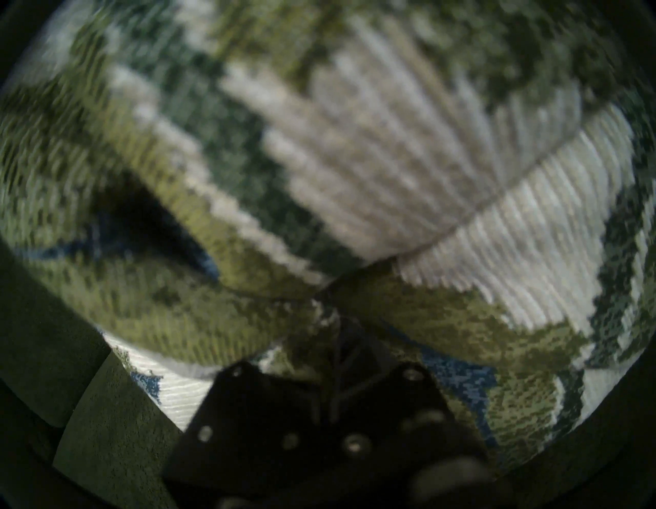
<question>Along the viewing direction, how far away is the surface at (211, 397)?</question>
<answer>6.9 centimetres</answer>
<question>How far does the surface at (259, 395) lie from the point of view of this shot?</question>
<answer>6.9 centimetres</answer>
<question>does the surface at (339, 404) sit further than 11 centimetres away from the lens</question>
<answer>no</answer>
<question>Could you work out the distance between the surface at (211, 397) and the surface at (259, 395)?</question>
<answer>1.5 centimetres</answer>
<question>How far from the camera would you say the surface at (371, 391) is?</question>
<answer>6.9 centimetres</answer>
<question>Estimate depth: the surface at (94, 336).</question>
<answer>31.9 centimetres</answer>
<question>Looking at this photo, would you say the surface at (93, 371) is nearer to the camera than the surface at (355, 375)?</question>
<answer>no</answer>
